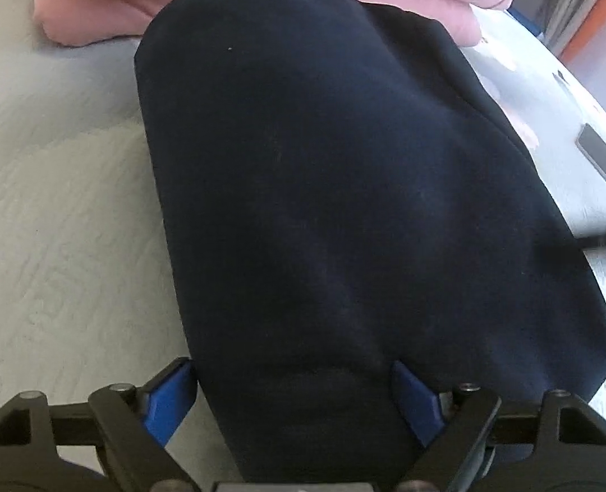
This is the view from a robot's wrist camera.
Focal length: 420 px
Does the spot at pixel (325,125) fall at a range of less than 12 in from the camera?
Yes.

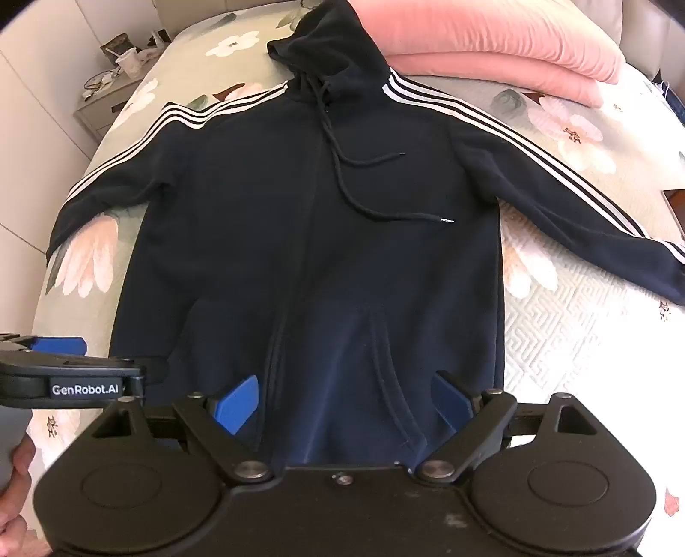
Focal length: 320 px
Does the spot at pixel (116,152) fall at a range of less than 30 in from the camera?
Yes.

